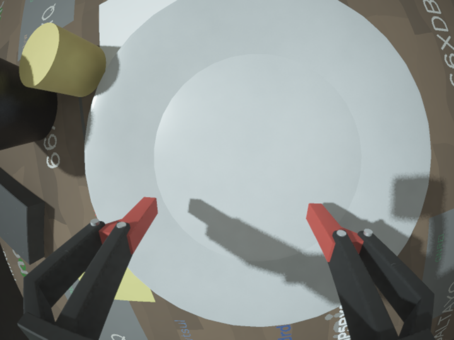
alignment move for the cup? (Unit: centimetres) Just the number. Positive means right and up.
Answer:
(-16.3, 6.9)
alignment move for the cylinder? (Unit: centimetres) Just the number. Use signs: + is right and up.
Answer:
(-11.3, 9.6)
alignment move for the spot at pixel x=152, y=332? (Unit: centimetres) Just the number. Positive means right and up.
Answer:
(-8.0, -15.4)
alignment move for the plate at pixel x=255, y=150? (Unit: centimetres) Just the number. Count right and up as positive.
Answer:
(1.5, 2.9)
